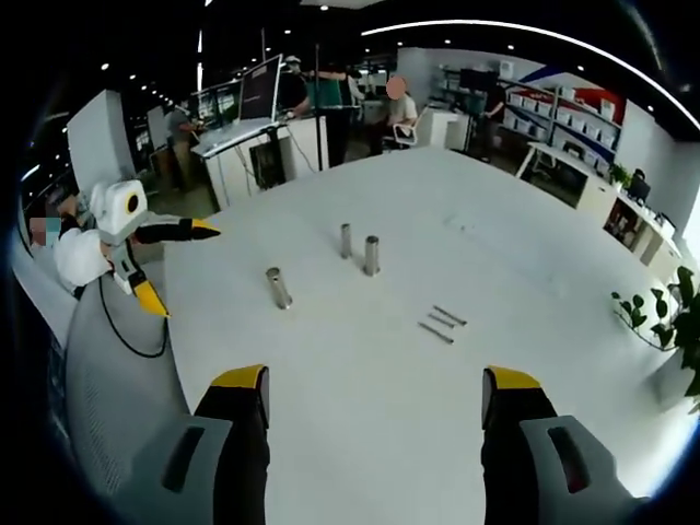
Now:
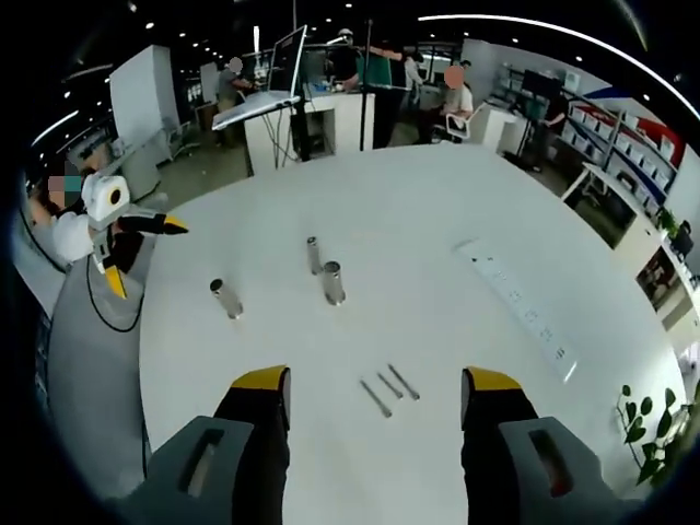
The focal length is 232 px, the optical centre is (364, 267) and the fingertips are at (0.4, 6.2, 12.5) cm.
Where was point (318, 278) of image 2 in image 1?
[350, 259]
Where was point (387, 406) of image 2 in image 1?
[446, 335]
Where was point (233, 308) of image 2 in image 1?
[284, 299]
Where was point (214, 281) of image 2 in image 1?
[270, 270]
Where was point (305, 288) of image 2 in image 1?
[342, 267]
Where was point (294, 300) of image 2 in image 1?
[337, 279]
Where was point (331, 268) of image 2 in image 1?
[372, 240]
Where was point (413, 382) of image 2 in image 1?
[457, 313]
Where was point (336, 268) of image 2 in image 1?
[375, 240]
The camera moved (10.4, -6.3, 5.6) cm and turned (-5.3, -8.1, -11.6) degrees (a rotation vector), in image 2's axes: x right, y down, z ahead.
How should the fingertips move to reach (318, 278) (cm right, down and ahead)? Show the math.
Match in image 1: (350, 259)
Lens distortion: small
Without the rotation = (350, 259) rotated by (5.3, 8.1, 11.6) degrees = (387, 238)
Disparity in x = 387 - 318 = 69 px
Pixels from centre = 387 - 364 = 23 px
Depth = (focal length * move right - pixels from centre * move ahead) / disparity = (232 * 10.4 - 23 * 5.6) / 69 = (2412.8 - 128.8) / 69 = 2284 / 69 = 33.1 cm
Right of the camera = (x - centre x) * depth / focal length = (318 - 364) * 33.1 / 232 = -6.6 cm
Down from the camera = (y - centre y) * depth / focal length = (278 - 267) * 33.1 / 232 = 1.6 cm
From the fingertips = (right, down, depth) - fingertips = (-6.6, 1.6, 33.1) - (0.4, 6.2, 12.5) = (-7.0, -4.6, 20.6) cm
Would the fingertips close on that exact spot? no
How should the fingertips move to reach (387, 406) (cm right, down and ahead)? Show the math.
Match in image 1: (446, 335)
Lens distortion: large, but it has little effect on this depth
Without the rotation = (446, 335) rotated by (5.3, 8.1, 11.6) degrees = (468, 334)
Disparity in x = 468 - 387 = 81 px
Pixels from centre = 468 - 364 = 104 px
Depth = (focal length * move right - pixels from centre * move ahead) / disparity = (232 * 10.4 - 104 * 5.6) / 81 = (2412.8 - 582.4) / 81 = 1830.4 / 81 = 22.6 cm
Right of the camera ~ 2.6 cm
Down from the camera ~ 15.6 cm
From the fingertips = (right, down, depth) - fingertips = (2.6, 15.6, 22.6) - (0.4, 6.2, 12.5) = (2.2, 9.4, 10.1) cm
Would the fingertips close on that exact spot? no
